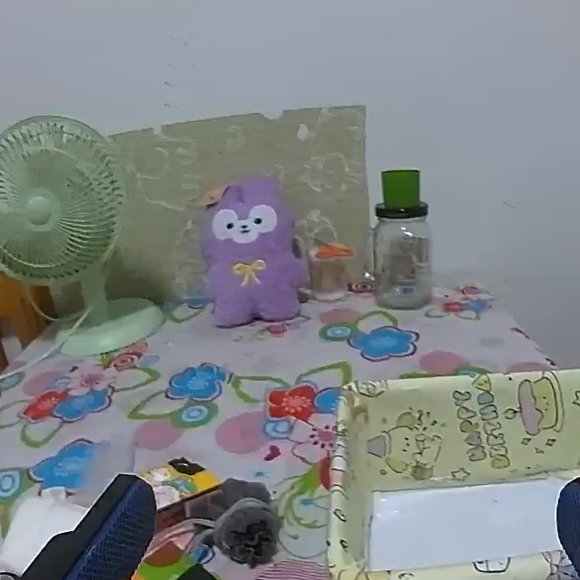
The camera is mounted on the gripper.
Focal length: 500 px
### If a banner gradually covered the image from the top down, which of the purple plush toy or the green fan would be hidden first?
the green fan

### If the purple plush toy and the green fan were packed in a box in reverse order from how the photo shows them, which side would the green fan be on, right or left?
right

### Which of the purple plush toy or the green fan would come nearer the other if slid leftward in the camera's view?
the purple plush toy

